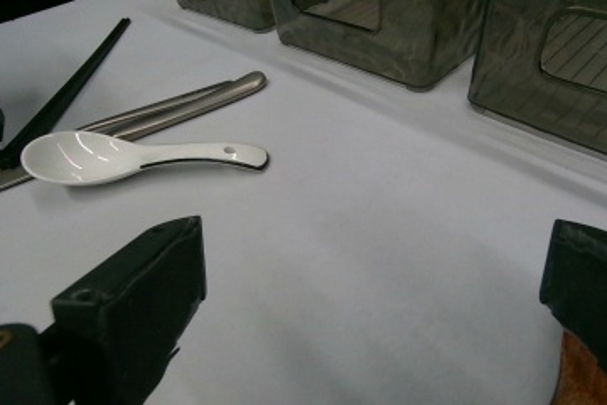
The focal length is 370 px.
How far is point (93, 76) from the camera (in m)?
0.306
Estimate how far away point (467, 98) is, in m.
0.214
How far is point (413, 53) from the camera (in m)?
0.220
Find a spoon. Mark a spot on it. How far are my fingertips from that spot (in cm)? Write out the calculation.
Where the fingertips would meet: at (363, 230), depth ≈ 11.2 cm
Spoon: at (71, 157), depth ≈ 20.6 cm
Forward = object depth − fingertip depth = 20.6 − 11.2 = 9.4 cm
Right of the fingertips ≈ -15.8 cm
Down from the fingertips ≈ -3.4 cm
Total distance = √(forward² + right² + down²) = √(9.4² + (-15.8)² + (-3.4)²) = 18.7 cm
